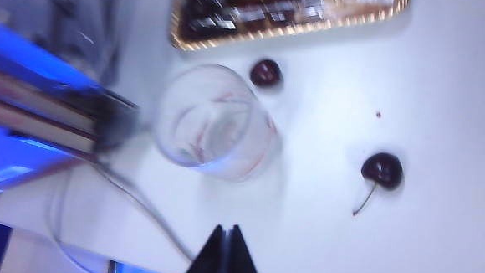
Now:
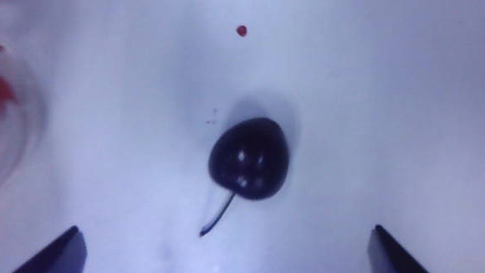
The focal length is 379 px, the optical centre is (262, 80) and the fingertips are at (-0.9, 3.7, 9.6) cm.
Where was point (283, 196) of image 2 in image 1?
[399, 193]
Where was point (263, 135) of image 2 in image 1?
[389, 158]
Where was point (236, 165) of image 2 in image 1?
[376, 169]
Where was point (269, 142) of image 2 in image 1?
[392, 162]
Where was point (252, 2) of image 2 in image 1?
[384, 102]
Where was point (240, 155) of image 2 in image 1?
[378, 165]
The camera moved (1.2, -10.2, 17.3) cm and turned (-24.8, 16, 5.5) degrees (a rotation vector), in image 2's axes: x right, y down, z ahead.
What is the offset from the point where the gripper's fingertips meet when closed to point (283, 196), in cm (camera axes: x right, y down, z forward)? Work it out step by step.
Match in image 1: (399, 193)
Lens distortion: small
With the camera's turn undone = (399, 193) rotated by (24.8, -16, -5.5) degrees = (286, 15)
Disparity in y = 15 - 196 = -181 px
Pixels from centre = 15 - 80 = -65 px
Depth = (focal length × move down - pixels from centre × move ahead) / disparity = (379 × (-10.2) - (-65) × 17.3) / (-181) = (-3865.8 - (-1124.5)) / (-181) = -2741.3 / (-181) = 15.1 cm
Right of the camera = (x - centre x) × depth / focal length = (283 - 262) × 15.1 / 379 = 0.8 cm
Down from the camera = (y - centre y) × depth / focal length = (196 - 80) × 15.1 / 379 = 4.6 cm
From the fingertips = (right, down, depth) - fingertips = (0.8, 4.6, 15.1) - (-0.9, 3.7, 9.6) = (1.7, 0.9, 5.5) cm
Between the fingers? no
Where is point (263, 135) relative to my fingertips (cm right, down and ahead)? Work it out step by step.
Match in image 1: (389, 158)
Lens distortion: small
With the camera's turn undone = (389, 158) rotated by (24.8, -16, -5.5) degrees = (277, -16)
Disparity in y = -16 - 135 = -151 px
Pixels from centre = -16 - 80 = -96 px
Depth = (focal length × move down - pixels from centre × move ahead) / disparity = (379 × (-10.2) - (-96) × 17.3) / (-151) = (-3865.8 - (-1660.8)) / (-151) = -2205 / (-151) = 14.6 cm
Right of the camera = (x - centre x) × depth / focal length = (263 - 262) × 14.6 / 379 = 0.0 cm
Down from the camera = (y - centre y) × depth / focal length = (135 - 80) × 14.6 / 379 = 2.1 cm
From the fingertips = (right, down, depth) - fingertips = (0.0, 2.1, 14.6) - (-0.9, 3.7, 9.6) = (0.9, -1.6, 5.0) cm
Between the fingers? no
